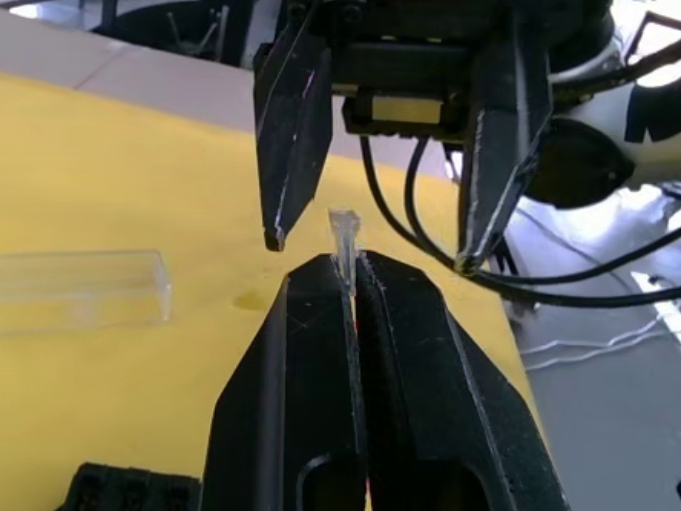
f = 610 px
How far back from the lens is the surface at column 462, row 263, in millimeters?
114 millimeters
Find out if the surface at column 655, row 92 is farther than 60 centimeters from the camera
nope
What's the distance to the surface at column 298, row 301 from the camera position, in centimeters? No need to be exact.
8 centimeters
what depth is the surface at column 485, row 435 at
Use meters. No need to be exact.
0.06 meters
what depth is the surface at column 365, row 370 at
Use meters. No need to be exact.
0.08 meters
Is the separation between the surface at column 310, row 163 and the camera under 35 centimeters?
yep
